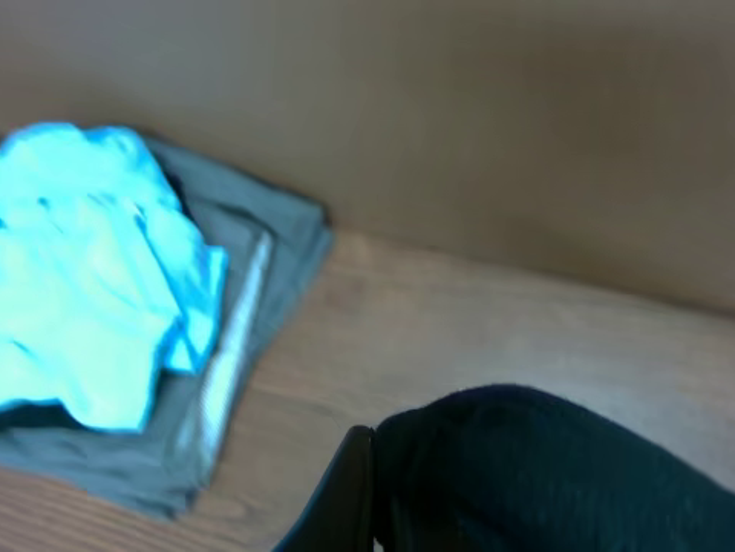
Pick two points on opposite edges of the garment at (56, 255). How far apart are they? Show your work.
Real size ≈ 19.4 cm
Opposite edges: (40, 403), (70, 126)
Size in pixels = √((70 - 40)² + (403 - 126)²) = 279 px
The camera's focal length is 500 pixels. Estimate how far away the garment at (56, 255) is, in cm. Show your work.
Depth = focal length · real size / size in pixels = 500 · 19.4 / 279 = 34.8 cm
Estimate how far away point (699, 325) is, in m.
0.42
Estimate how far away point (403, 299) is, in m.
0.45
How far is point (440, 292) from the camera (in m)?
0.45
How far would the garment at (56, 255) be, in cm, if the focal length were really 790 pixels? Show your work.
Depth = focal length · real size / size in pixels = 790 · 19.4 / 279 = 54.9 cm
